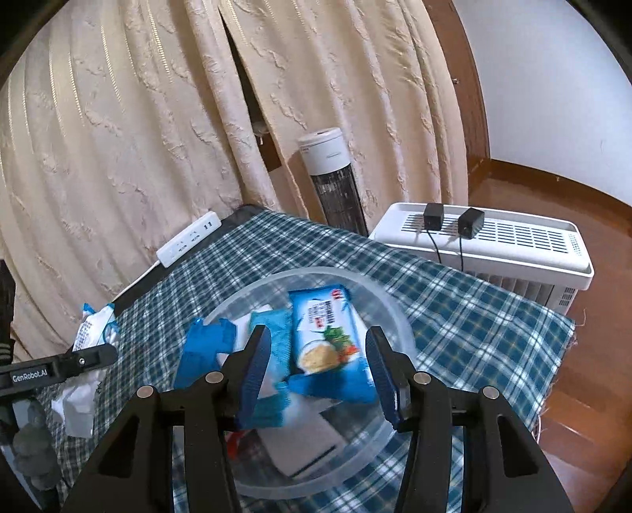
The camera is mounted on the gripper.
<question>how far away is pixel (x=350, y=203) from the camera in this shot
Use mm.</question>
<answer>Around 666mm.</answer>
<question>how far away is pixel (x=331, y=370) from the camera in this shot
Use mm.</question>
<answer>Around 145mm.</answer>
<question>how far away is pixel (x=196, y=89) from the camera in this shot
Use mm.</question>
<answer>Around 422mm.</answer>
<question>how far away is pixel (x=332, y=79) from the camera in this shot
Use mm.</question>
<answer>Around 499mm.</answer>
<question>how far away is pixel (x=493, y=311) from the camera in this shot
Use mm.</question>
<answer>Around 172mm.</answer>
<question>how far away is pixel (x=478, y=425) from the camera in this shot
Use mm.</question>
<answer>Around 51mm.</answer>
